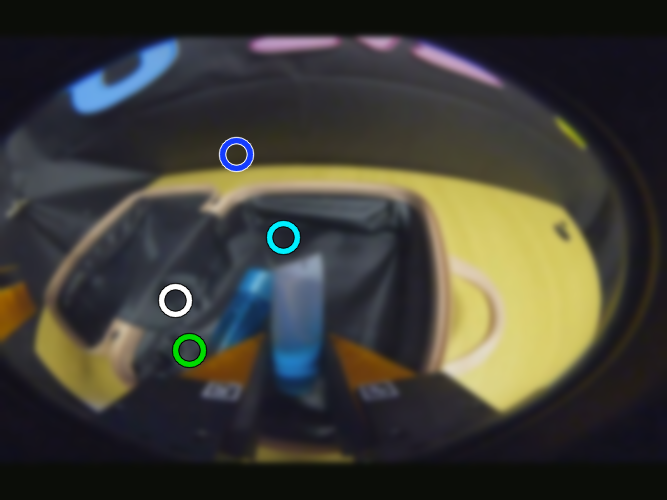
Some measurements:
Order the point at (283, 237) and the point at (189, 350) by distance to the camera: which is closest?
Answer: The point at (189, 350).
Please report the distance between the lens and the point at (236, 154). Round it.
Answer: 38 cm.
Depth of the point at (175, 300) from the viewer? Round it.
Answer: 16 cm.
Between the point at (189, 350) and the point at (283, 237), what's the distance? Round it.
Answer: 19 cm.
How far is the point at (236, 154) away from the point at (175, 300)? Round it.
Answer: 37 cm.
